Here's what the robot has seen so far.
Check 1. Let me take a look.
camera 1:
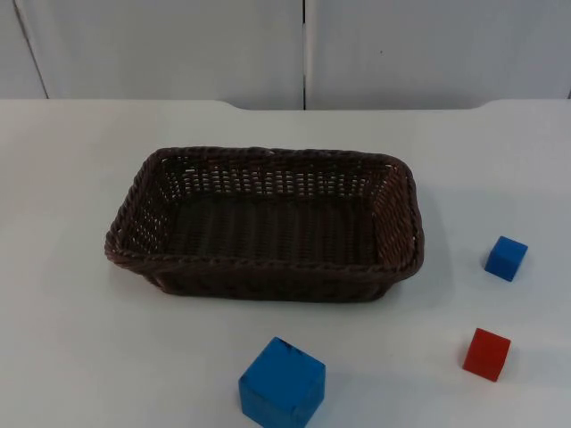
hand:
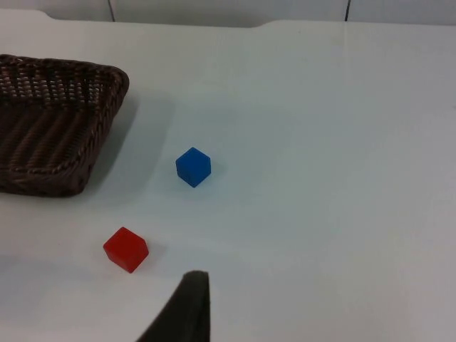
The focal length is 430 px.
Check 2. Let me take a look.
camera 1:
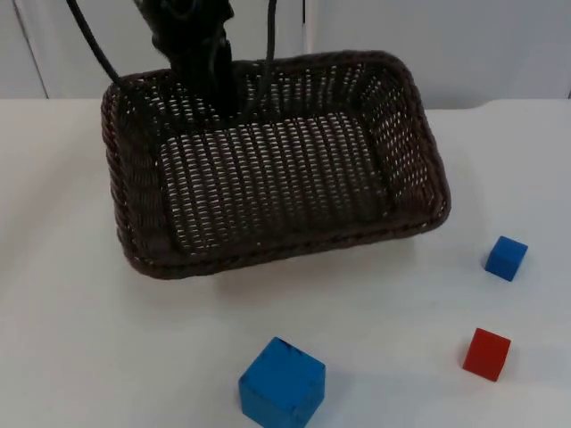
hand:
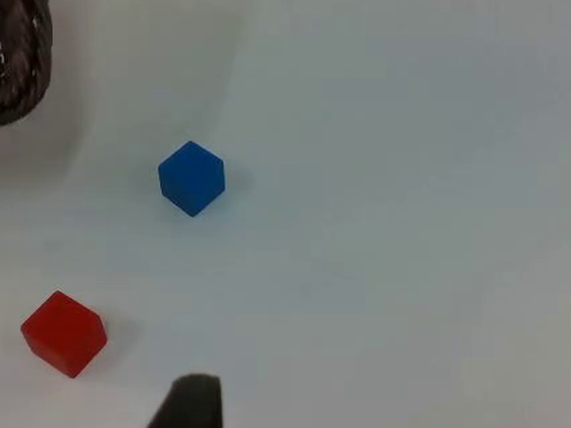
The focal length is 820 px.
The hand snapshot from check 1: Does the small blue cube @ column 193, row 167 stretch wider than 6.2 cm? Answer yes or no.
no
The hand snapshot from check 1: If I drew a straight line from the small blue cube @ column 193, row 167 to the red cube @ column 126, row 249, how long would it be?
12.2 cm
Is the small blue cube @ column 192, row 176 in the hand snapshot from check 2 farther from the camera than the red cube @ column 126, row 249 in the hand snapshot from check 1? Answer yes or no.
yes
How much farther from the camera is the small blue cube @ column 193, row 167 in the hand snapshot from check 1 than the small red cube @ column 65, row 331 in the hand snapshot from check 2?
6.7 cm
